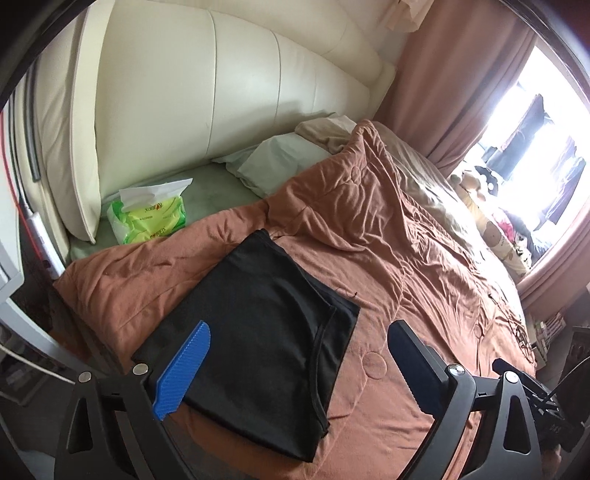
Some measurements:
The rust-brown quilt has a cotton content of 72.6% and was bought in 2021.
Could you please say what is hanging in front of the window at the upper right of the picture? Dark clothes
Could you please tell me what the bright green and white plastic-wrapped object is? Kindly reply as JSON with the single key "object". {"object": "tissue pack"}
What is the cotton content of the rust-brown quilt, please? 72.6%
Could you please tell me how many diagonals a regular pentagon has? A regular pentagon has five diagonals.
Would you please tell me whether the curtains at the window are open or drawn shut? The curtains are open, letting in bright light.
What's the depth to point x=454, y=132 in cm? 102.5
